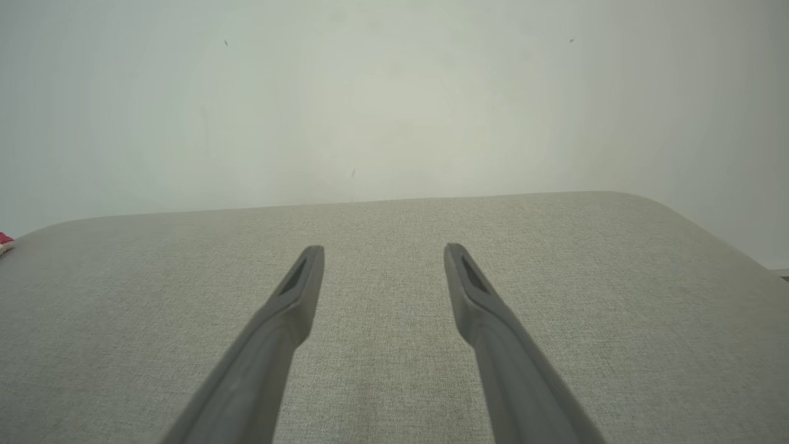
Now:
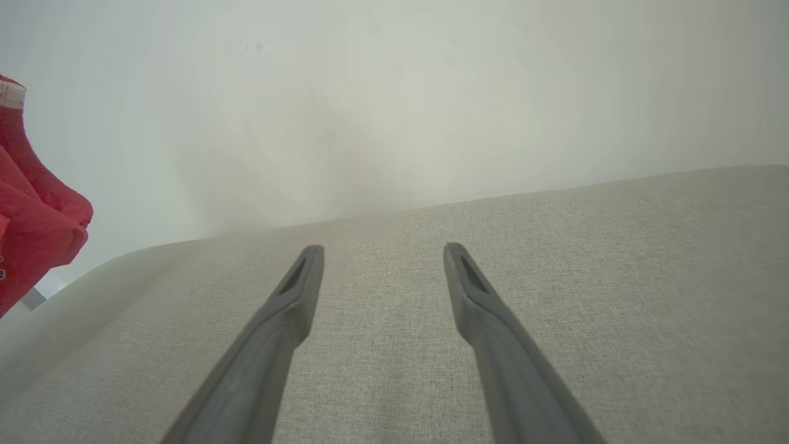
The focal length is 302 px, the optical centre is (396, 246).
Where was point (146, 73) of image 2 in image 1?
[106, 47]
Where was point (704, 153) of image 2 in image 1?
[580, 181]
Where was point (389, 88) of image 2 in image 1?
[340, 98]
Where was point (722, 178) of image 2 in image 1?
[575, 198]
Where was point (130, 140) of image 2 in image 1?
[78, 110]
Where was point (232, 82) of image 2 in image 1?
[194, 70]
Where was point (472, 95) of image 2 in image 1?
[408, 114]
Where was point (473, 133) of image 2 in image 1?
[407, 145]
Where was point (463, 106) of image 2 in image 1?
[400, 122]
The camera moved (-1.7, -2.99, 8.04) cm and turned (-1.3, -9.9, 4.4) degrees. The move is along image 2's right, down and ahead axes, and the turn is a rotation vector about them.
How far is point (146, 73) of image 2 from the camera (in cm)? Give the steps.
In image 1: (106, 47)
Lens distortion: too large to triangulate
Depth by eye ≈ 51.1 cm
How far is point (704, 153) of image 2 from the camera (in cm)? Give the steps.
In image 1: (580, 181)
Lens distortion: too large to triangulate
Depth by eye ≈ 42.8 cm
